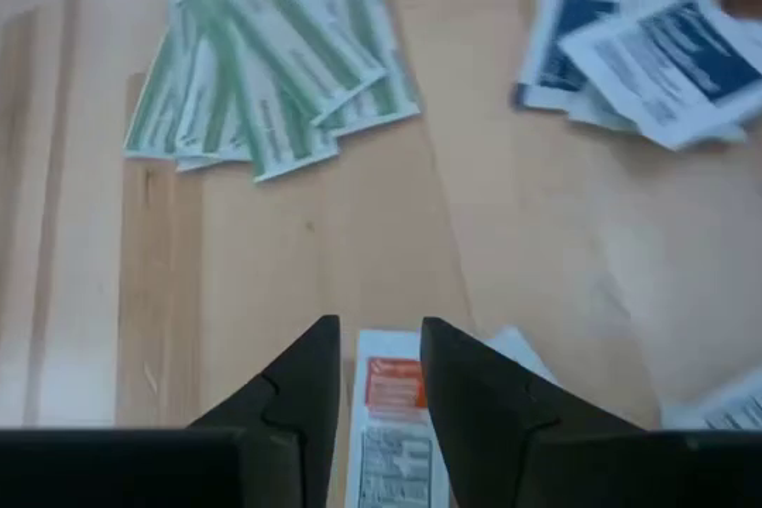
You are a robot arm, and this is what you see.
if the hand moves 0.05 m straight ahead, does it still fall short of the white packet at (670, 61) yep
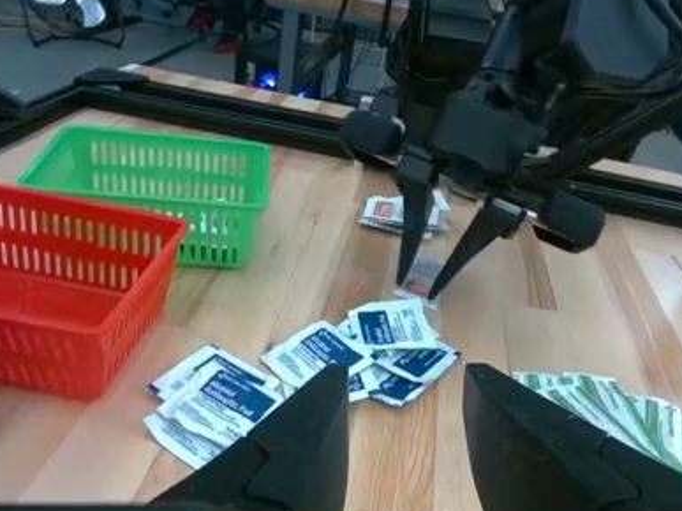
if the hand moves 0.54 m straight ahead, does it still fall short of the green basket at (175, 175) nope
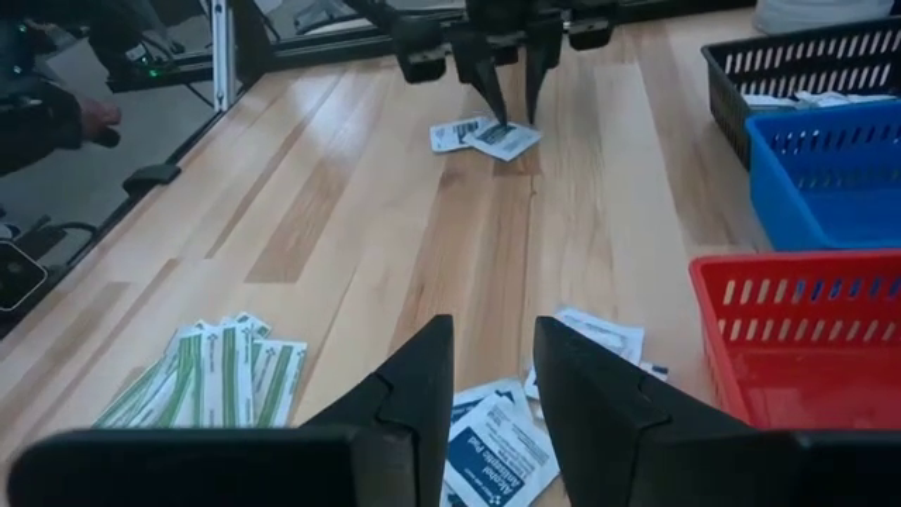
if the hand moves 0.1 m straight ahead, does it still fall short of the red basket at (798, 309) nope
